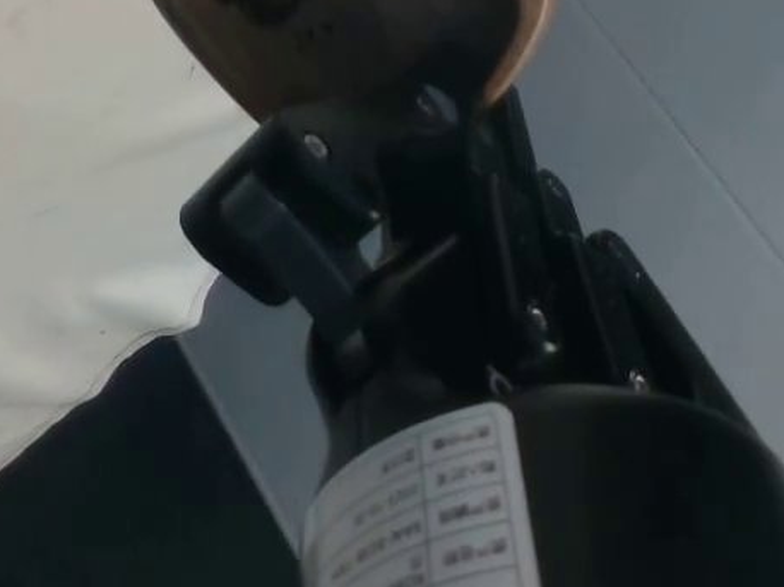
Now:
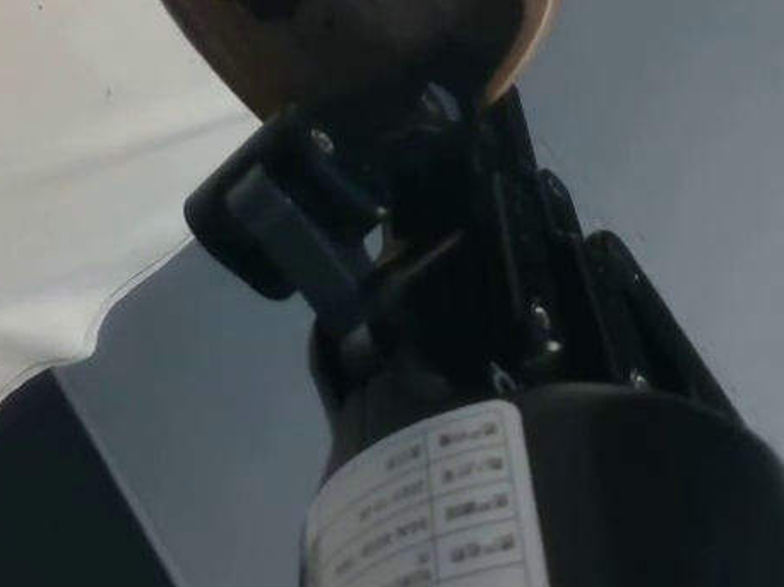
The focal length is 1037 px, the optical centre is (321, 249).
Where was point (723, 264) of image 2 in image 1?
out of view
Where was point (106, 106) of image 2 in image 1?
[191, 82]
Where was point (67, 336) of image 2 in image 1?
[171, 307]
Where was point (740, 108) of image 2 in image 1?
out of view
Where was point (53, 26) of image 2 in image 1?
[129, 4]
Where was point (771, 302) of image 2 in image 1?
out of view
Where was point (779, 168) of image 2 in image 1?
out of view
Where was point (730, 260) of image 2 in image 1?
out of view
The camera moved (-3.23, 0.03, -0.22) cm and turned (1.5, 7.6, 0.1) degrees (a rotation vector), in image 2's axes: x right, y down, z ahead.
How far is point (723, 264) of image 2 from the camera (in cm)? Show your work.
Same point in image 1: out of view, so can't triangulate
Estimated depth ≈ 120.8 cm
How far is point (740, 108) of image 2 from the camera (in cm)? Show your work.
Same point in image 1: out of view, so can't triangulate
Estimated depth ≈ 117.6 cm
